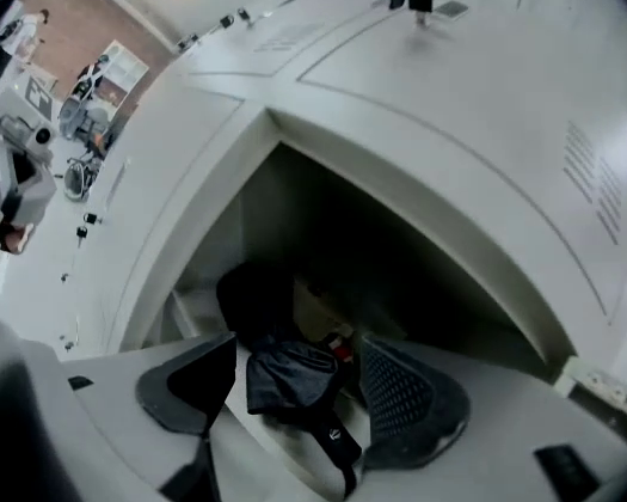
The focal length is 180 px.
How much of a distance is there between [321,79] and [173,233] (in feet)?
0.514

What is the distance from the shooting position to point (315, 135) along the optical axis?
3.80 inches

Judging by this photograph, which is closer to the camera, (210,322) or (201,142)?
(201,142)

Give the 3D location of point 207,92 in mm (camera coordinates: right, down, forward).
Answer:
(-116, -179, 141)

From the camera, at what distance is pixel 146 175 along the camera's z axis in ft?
0.500

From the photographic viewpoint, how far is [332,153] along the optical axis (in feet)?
0.325

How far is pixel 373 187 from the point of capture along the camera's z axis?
0.097m

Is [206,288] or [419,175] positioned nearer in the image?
[419,175]

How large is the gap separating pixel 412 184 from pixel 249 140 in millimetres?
111

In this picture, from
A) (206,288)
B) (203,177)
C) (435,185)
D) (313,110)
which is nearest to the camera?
(435,185)

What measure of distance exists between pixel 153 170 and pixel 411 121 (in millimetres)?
240

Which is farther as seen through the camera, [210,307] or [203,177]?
[210,307]

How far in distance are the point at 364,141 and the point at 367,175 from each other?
0.019m

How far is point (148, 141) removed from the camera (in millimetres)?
177

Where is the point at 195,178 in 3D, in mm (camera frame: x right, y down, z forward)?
(-89, -55, 114)

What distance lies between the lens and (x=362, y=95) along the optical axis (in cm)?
8.2

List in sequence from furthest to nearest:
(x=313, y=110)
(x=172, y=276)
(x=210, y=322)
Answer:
1. (x=210, y=322)
2. (x=172, y=276)
3. (x=313, y=110)

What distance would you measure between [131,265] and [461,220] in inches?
10.12

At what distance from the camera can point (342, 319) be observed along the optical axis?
38.9 cm

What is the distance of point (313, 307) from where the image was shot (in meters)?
0.361

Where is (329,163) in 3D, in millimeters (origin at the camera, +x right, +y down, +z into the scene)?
(11, -56, 109)

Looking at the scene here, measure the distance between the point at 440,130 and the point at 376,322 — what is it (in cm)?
40.8

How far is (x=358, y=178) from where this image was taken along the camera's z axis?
0.100 m
